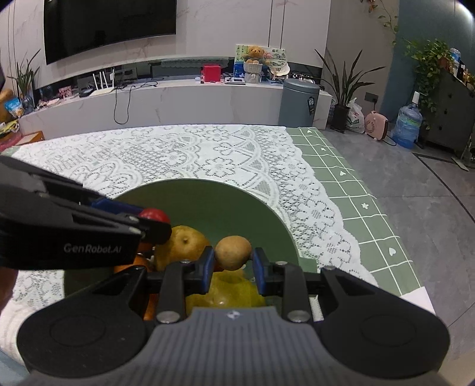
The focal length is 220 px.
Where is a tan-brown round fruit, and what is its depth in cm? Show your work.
Position in the image: (233, 251)
Opposite edges: (220, 266), (244, 238)
Apparent size = √((244 - 220)² + (266 - 238)²) = 37 px
Physical size ≈ 2.4 cm
Distance = focal length · physical size / apparent size = 220 · 2.4 / 37 = 14.3 cm
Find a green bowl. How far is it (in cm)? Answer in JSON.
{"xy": [218, 209], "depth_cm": 24.0}
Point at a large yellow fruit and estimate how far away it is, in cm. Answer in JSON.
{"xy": [187, 243], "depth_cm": 18.9}
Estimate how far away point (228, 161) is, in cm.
41.9
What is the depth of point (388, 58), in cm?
141.3
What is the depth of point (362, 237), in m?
0.29
